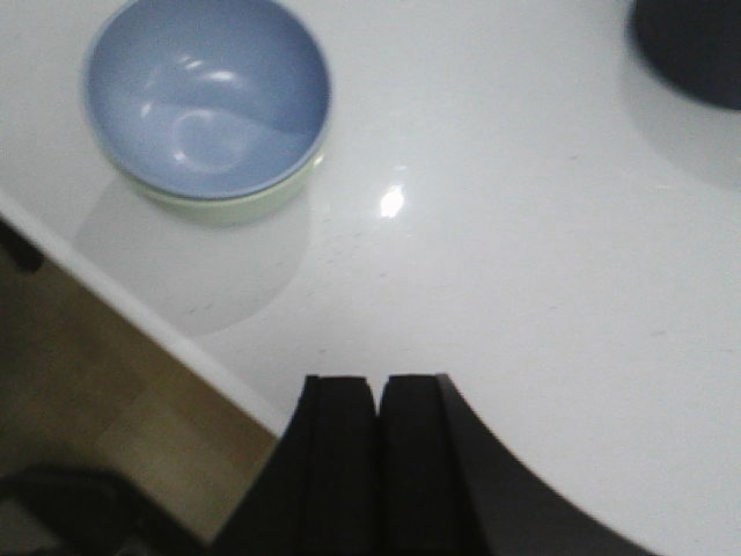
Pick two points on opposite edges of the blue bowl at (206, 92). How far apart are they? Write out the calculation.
Actual size ≈ 13.2 cm
Edges: (86, 100), (329, 100)
Apparent size = 329 - 86 = 243 px
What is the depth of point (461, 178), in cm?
39.9
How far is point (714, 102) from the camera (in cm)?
44.7
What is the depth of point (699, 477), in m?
0.323
